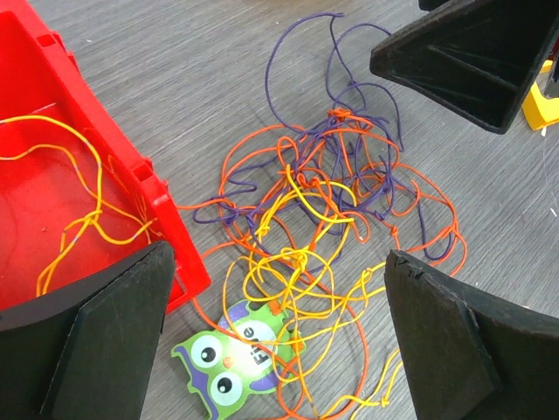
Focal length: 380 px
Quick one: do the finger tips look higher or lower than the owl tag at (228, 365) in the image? In the image, the finger tips appear higher than the owl tag at (228, 365).
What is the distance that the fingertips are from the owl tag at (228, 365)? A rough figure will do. It's 10 cm.
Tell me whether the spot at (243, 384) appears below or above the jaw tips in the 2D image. In the 2D image, the spot at (243, 384) is below the jaw tips.
